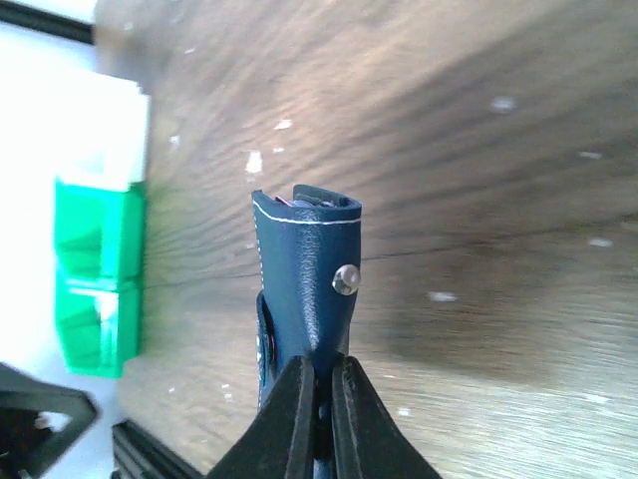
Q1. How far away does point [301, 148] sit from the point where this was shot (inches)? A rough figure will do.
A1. 9 in.

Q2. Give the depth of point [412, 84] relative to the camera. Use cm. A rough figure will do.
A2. 17 cm.

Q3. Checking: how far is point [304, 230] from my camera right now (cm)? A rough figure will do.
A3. 8 cm.

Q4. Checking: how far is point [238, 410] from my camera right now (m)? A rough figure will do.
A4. 0.31 m.

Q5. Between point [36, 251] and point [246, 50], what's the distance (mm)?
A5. 585 mm.

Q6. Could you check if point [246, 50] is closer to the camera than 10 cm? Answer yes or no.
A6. No.

